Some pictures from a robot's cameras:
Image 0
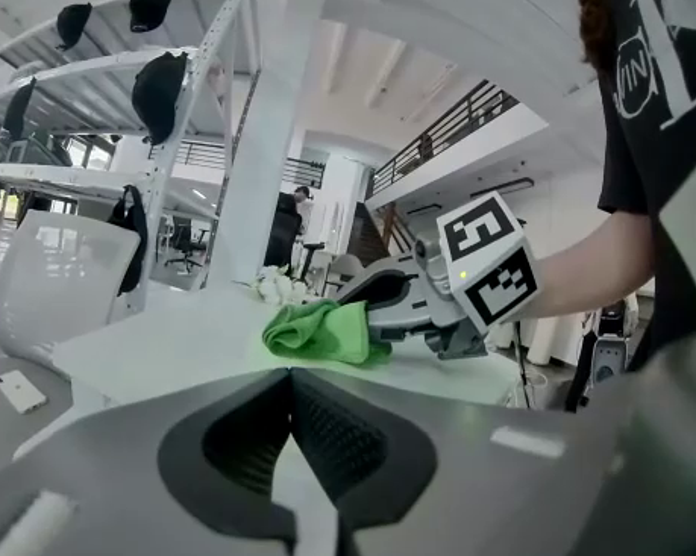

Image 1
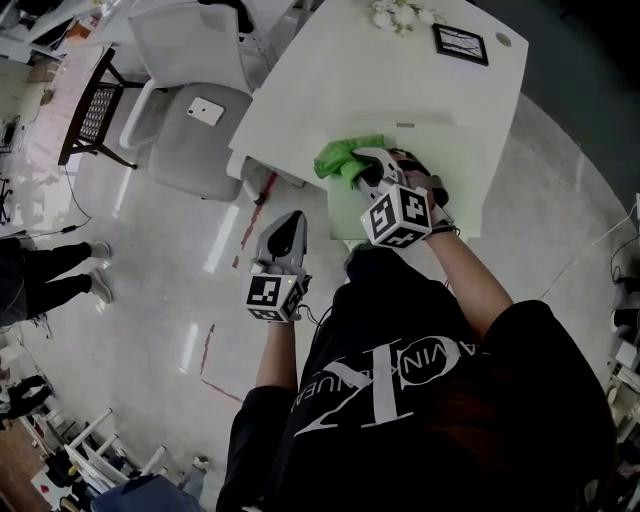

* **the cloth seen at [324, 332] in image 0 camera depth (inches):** 8.8
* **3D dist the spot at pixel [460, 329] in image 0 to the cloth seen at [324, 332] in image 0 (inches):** 4.8
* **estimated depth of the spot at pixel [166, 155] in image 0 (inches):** 15.5
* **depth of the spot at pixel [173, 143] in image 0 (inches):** 15.7
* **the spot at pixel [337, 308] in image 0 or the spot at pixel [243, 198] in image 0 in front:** spot at pixel [337, 308] in image 0
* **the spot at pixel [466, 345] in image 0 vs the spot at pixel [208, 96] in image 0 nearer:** spot at pixel [466, 345] in image 0
